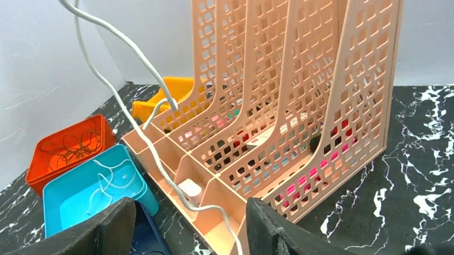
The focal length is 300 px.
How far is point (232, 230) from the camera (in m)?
0.437
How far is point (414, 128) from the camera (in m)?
0.486
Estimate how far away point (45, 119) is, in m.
0.858
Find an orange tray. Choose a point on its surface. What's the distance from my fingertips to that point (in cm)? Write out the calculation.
Where the fingertips would meet: pixel (188, 203), depth ≈ 14.9 cm
Orange tray: pixel (65, 149), depth ≈ 79.3 cm
Ahead = object depth − fingertip depth = 79.3 − 14.9 = 64.4 cm
Right of the fingertips ≈ -36.4 cm
Down from the fingertips ≈ -6.7 cm
Distance = √(ahead² + right² + down²) = √(64.4² + (-36.4)² + (-6.7)²) = 74.3 cm
